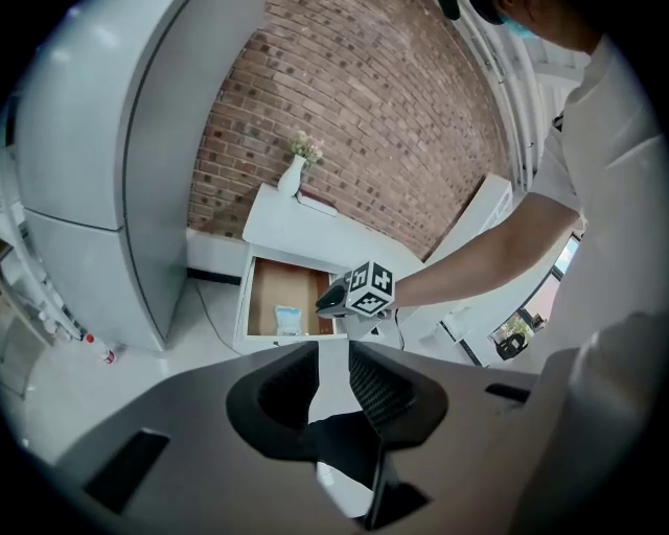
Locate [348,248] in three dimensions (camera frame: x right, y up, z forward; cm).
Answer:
(4.4, 7.0, 62.5)

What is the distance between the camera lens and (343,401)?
0.851 metres

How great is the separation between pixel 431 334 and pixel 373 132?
2581mm

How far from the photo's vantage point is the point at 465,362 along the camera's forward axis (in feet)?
7.055

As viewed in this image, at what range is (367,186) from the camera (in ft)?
3.508

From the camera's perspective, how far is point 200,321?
0.785 metres

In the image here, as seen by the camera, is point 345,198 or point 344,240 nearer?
point 344,240

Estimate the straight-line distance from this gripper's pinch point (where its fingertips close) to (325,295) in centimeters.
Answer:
30.3

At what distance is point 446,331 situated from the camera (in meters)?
1.686

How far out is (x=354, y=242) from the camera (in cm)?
72.8

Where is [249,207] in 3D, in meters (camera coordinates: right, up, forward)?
(-0.550, 0.364, 0.875)

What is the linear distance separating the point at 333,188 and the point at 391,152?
495 mm

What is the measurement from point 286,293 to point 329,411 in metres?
0.813

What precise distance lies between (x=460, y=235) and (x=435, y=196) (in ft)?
2.042

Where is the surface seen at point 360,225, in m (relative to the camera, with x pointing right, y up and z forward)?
(0.172, 0.311, 1.177)

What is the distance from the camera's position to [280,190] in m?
0.780

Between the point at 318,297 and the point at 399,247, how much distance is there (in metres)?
0.951

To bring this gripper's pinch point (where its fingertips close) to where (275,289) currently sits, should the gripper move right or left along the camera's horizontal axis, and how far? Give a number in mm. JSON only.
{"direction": "left", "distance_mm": 252}

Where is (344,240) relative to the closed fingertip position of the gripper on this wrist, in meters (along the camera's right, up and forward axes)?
(0.021, 0.161, 0.562)

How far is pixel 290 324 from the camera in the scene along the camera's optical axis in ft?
1.839

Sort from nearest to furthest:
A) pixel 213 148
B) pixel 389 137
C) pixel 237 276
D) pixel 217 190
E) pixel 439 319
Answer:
1. pixel 213 148
2. pixel 217 190
3. pixel 389 137
4. pixel 237 276
5. pixel 439 319

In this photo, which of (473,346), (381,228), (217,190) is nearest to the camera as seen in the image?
(217,190)

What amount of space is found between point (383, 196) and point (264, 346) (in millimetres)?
1331

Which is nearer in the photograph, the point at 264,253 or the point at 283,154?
the point at 264,253

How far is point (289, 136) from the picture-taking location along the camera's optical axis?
699 millimetres

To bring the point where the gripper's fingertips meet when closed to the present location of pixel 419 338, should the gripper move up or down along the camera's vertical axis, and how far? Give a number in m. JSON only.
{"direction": "down", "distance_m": 0.872}

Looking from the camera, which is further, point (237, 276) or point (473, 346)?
point (473, 346)
